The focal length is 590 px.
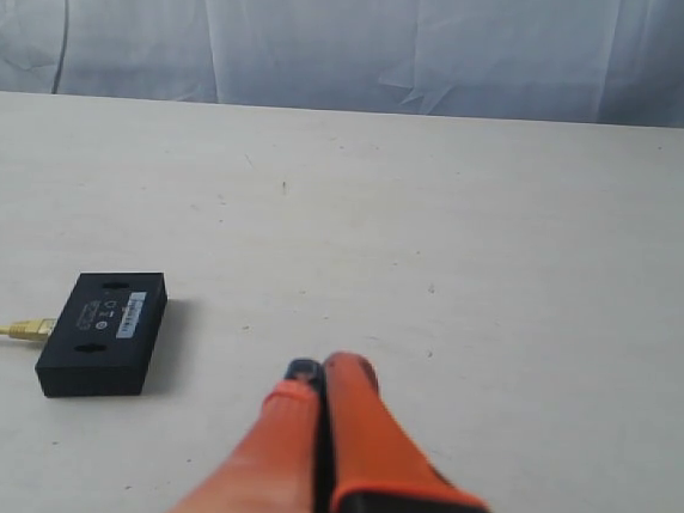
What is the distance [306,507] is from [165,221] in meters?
0.430

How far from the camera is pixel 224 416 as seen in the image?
320mm

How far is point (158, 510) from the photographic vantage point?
27.6 centimetres

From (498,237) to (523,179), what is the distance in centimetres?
10.5

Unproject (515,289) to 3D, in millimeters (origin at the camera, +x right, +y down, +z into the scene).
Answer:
(122, 23, 418)

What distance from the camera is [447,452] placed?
0.309 metres

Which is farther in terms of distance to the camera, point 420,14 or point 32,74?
point 32,74

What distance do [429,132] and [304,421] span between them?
0.568 m

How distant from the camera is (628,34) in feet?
2.114

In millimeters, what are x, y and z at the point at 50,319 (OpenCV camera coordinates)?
(-176, 38, 355)

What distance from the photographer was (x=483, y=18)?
2.134 ft

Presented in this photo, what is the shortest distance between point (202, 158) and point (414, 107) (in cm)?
28.6

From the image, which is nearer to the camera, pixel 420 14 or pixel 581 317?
pixel 581 317

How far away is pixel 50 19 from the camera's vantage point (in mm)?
706

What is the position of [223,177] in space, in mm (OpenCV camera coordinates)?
(-109, -72, 534)

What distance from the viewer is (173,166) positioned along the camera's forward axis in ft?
1.791

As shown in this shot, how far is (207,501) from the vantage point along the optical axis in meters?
0.068

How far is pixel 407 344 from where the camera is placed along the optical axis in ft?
1.212

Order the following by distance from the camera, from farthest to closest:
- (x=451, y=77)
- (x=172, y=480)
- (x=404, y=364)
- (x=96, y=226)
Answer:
(x=451, y=77), (x=96, y=226), (x=404, y=364), (x=172, y=480)

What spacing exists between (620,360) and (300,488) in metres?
0.343

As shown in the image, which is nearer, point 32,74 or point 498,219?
point 498,219

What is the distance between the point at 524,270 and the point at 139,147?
1.244 ft

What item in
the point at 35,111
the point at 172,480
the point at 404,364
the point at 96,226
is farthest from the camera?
the point at 35,111
